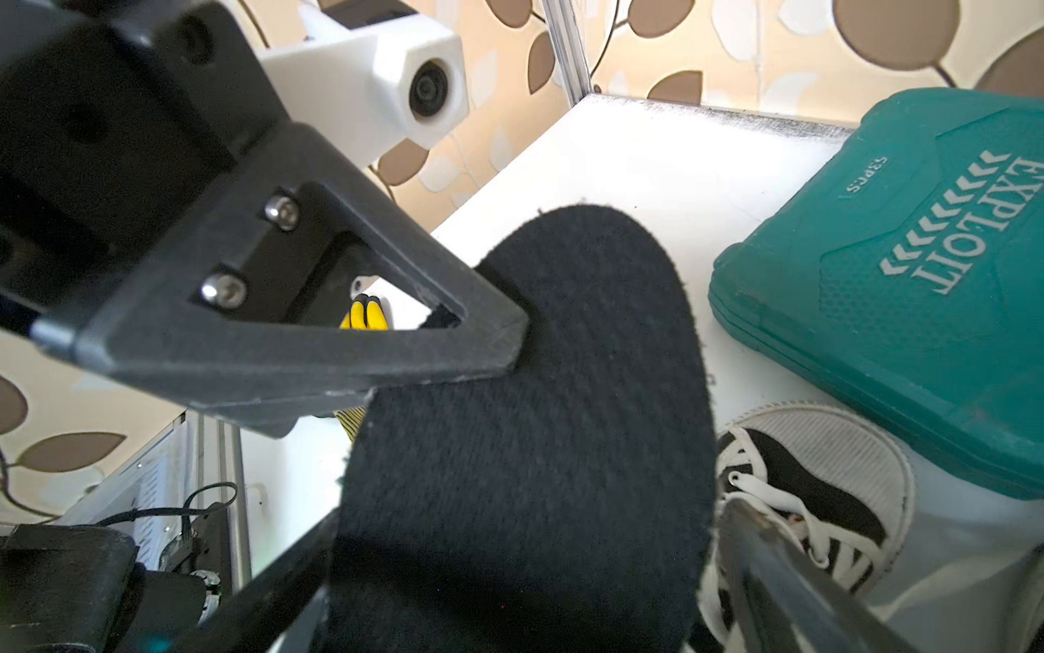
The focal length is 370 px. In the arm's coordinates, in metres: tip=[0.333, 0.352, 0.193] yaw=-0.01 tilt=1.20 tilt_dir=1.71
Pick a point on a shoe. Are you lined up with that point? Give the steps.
Shoe: at (810, 463)
Going straight down, the gripper lands at: (636, 604)
Offset right in the image: about 0.111 m
Offset up in the image: about 0.054 m
Image right, in the arm's axes = (cos(yaw), sin(yaw)) = (cos(-0.01), sin(-0.01)) = (1.000, -0.010)
Image up, in the arm's axes = (-sin(yaw), cos(yaw)) = (0.010, 1.000)
Move = offset right * image right + offset up * image up = 0.111 * (1.000, -0.010) + 0.054 * (0.010, 1.000) = (0.112, 0.053) m
Target = tip + move = (0.333, 0.352) + (0.112, 0.053) = (0.445, 0.405) m
Length of the move = sqrt(0.112^2 + 0.053^2) = 0.124 m
Lined up (within 0.02 m)? 0.124 >= 0.02, so no
